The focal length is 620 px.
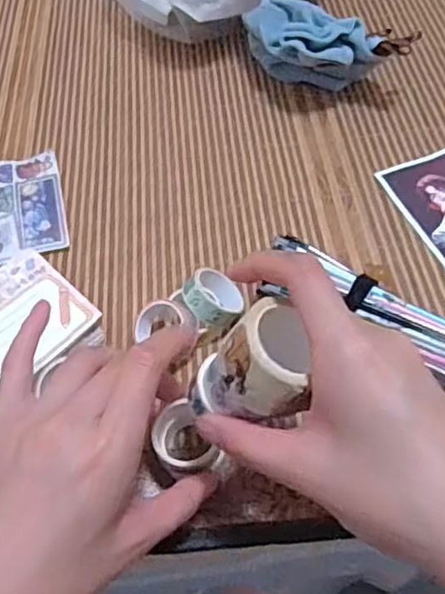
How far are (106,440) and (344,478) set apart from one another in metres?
0.10

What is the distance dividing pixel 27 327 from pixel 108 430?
0.269 ft

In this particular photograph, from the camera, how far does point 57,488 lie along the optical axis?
0.26 m

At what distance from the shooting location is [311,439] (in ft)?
0.83

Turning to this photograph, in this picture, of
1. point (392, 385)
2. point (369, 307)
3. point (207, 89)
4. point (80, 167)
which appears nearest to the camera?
point (392, 385)

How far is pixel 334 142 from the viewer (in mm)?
488

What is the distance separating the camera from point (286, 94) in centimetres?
52.4

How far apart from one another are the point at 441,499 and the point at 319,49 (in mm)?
366

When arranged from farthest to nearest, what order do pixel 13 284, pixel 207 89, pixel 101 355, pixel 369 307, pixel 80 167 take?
pixel 207 89, pixel 80 167, pixel 13 284, pixel 369 307, pixel 101 355

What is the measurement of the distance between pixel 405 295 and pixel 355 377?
0.617 ft

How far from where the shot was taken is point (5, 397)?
0.972ft

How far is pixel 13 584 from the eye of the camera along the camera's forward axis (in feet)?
0.81

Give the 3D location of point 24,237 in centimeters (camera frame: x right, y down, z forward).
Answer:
(-14.4, -4.3, 44.5)

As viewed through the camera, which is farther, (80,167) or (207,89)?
(207,89)

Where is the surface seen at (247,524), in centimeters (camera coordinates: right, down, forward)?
(1.3, 11.8, 34.0)

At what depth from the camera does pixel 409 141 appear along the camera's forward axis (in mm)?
488

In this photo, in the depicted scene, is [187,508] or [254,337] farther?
[187,508]

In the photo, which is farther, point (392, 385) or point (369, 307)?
point (369, 307)

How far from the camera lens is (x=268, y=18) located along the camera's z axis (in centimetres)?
50.1

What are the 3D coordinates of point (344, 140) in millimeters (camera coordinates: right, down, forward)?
(97, -125, 489)

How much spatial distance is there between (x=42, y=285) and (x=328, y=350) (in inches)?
9.09

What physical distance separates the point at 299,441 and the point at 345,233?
0.22m

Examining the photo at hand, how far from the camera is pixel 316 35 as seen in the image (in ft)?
1.57
